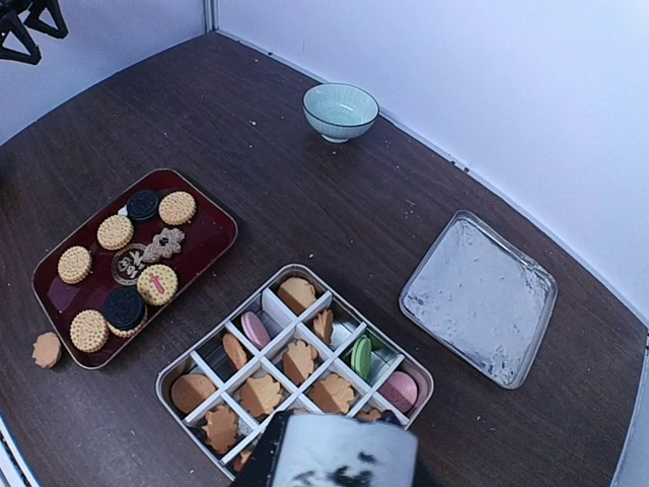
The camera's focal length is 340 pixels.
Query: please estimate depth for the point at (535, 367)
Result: roughly 35.4 cm
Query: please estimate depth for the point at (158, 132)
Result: roughly 48.1 cm
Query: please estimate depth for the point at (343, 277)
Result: roughly 39.0 cm
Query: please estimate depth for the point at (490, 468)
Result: roughly 28.5 cm
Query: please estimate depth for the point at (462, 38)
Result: roughly 41.1 cm
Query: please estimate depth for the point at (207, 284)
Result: roughly 36.1 cm
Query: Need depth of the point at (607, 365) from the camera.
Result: roughly 36.3 cm
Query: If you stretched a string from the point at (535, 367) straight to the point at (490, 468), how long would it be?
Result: roughly 13.9 cm
